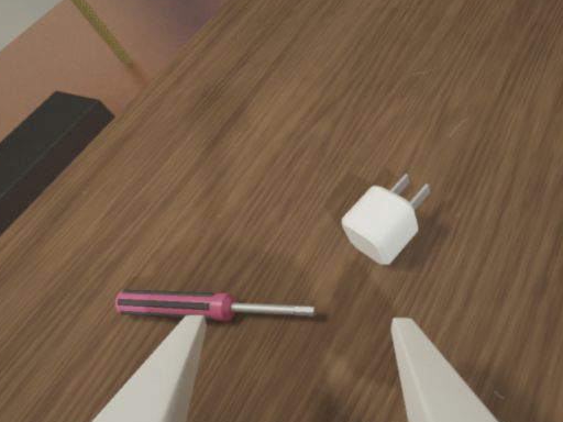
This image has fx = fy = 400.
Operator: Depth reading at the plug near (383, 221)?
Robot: around 18.1 cm
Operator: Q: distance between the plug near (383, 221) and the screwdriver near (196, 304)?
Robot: around 10.5 cm
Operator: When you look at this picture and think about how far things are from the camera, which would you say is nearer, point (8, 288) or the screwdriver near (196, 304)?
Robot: the screwdriver near (196, 304)
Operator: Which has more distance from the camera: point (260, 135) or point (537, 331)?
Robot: point (260, 135)
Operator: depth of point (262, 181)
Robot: around 26.7 cm
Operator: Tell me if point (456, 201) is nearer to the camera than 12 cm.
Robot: no
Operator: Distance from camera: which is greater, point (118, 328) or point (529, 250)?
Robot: point (118, 328)
